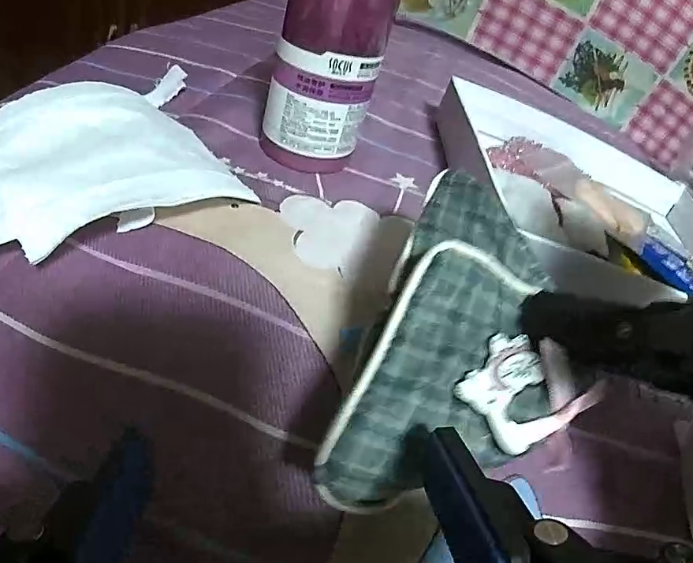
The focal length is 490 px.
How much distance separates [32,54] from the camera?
0.797m

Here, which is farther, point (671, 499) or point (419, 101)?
point (419, 101)

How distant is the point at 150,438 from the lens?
137 millimetres

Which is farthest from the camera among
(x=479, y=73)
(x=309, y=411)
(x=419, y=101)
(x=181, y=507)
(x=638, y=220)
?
(x=479, y=73)

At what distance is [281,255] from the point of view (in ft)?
0.689

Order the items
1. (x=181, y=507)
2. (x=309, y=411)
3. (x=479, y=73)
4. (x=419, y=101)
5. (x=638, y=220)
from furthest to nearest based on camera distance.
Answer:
(x=479, y=73) > (x=419, y=101) > (x=638, y=220) > (x=309, y=411) > (x=181, y=507)

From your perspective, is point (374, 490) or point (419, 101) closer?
point (374, 490)

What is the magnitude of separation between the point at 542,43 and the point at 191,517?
0.650m

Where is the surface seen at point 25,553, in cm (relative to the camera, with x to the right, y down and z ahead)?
(-5.1, 4.5, 5.7)

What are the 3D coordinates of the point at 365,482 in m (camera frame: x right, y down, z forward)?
(0.006, 0.055, 0.125)

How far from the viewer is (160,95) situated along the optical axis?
287 millimetres

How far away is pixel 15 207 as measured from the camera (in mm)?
164

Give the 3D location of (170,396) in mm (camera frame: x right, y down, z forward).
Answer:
(-58, 38, 149)

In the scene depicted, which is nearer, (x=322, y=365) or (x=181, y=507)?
(x=181, y=507)

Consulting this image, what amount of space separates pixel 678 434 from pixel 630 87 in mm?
518

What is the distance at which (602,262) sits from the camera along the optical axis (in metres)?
0.216

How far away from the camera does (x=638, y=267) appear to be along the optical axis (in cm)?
25.2

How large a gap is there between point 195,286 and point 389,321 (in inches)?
3.26

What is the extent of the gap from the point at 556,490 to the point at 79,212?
21.6cm

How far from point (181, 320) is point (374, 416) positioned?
0.083 m

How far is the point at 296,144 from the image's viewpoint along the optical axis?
255 millimetres

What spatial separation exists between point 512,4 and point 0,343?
0.642 metres

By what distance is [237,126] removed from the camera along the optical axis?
0.283 m
